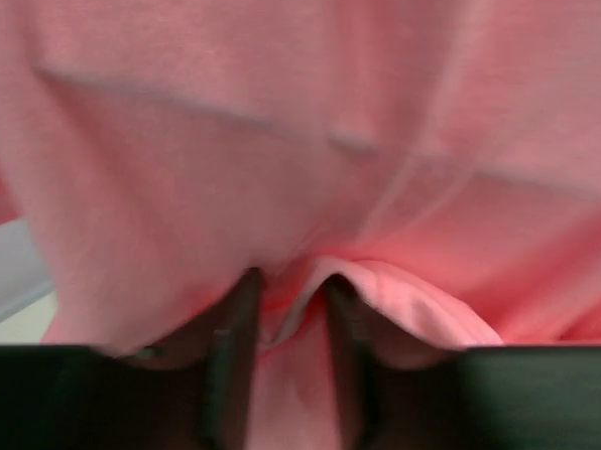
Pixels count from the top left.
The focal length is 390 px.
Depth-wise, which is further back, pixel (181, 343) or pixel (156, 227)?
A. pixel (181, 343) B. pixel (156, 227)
B.
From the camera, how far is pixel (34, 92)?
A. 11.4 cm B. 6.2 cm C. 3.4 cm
A.
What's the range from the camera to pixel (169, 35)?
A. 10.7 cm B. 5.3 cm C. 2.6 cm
A.
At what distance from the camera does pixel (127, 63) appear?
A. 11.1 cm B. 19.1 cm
A.
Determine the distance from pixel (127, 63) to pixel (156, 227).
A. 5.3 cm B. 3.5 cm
A.
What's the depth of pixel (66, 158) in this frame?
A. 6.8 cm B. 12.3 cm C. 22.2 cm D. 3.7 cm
B.
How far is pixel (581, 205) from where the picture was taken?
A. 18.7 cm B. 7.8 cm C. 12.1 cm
C.
